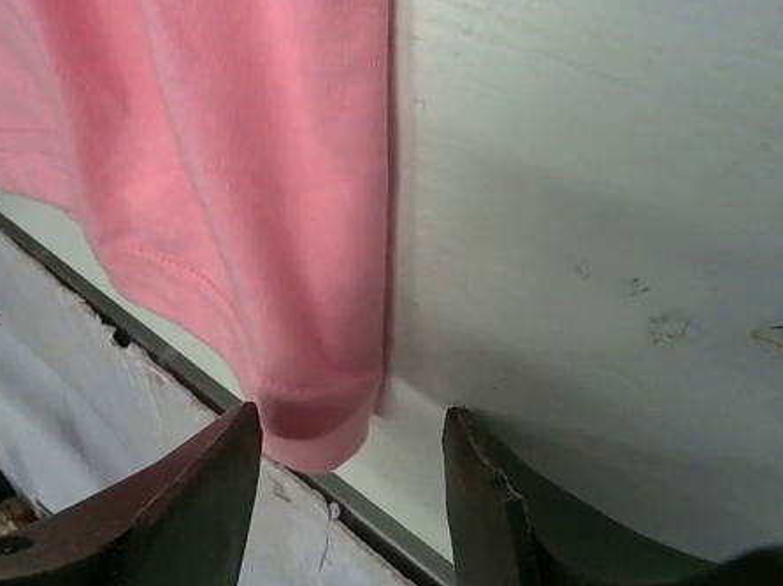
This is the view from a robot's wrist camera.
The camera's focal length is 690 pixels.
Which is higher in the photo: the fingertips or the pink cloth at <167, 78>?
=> the pink cloth at <167, 78>
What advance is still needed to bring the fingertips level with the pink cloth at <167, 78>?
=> 37 millimetres
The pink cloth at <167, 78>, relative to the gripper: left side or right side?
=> left
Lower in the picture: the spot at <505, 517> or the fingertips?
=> the spot at <505, 517>
